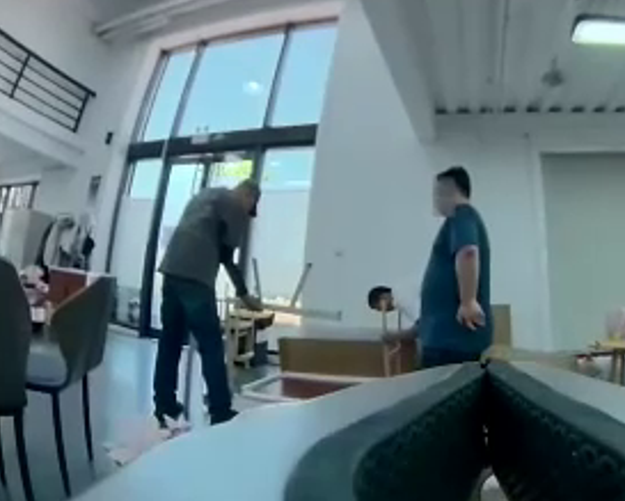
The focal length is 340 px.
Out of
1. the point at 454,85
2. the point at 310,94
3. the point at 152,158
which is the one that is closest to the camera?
the point at 454,85

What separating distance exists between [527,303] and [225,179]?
12.222ft

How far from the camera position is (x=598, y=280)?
261.4 centimetres

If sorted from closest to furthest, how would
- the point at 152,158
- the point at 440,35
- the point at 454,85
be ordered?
the point at 440,35, the point at 454,85, the point at 152,158

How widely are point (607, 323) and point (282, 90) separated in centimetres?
440.6

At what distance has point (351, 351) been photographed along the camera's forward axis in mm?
3152

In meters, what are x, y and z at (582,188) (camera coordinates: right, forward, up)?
(2.648, 2.700, 0.568)

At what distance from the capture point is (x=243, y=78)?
4.63 m

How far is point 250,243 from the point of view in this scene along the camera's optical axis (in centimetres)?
417.5

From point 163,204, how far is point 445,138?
12.198 ft

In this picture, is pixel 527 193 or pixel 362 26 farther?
pixel 362 26

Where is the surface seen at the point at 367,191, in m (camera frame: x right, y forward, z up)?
(0.534, 3.522, 0.600)

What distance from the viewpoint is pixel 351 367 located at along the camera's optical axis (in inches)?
123.89

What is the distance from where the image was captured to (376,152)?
352.0 centimetres

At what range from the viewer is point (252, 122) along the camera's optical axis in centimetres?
442.2

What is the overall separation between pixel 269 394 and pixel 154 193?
10.920 ft

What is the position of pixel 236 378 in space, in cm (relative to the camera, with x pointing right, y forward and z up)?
(-67.8, 315.5, -108.2)

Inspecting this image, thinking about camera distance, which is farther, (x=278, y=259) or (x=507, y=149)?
(x=278, y=259)

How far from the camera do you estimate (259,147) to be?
4268 mm

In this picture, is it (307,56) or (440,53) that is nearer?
(440,53)

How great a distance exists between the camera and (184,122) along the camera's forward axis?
4.96 metres

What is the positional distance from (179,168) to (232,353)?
270.3 centimetres

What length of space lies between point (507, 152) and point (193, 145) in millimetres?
3929
